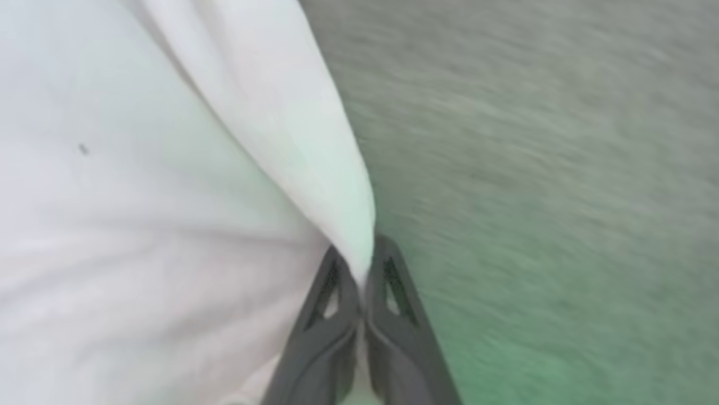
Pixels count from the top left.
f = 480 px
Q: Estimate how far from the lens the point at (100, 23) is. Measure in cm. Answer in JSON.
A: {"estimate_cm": 9.2}
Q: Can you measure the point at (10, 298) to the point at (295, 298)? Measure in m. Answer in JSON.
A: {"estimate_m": 0.057}
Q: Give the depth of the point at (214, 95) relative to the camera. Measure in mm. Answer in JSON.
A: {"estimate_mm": 93}
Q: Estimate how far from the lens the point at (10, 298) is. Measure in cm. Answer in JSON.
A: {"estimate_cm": 9.4}
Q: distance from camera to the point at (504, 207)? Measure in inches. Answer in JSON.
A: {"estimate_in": 4.1}
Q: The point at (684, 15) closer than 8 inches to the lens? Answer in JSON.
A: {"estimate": true}
